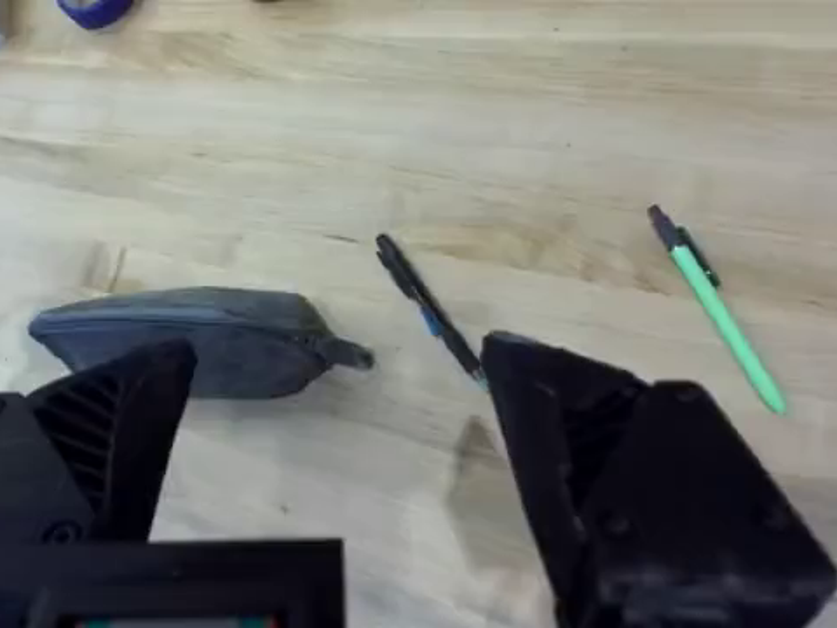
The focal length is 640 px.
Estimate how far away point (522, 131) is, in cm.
47.7
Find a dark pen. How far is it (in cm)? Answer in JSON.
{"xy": [398, 267], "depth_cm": 47.6}
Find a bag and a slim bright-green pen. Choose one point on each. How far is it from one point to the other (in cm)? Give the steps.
Bag: pixel (265, 342), depth ≈ 44.7 cm
Slim bright-green pen: pixel (672, 234), depth ≈ 41.0 cm
Gap across the image ≈ 27.5 cm
Depth gap = 44.7 - 41.0 = 3.7 cm
Total distance = √(gap across the image² + depth gap²) = √(27.5² + 3.7²) = 27.7 cm
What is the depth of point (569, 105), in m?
0.47
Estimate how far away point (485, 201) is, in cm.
47.3
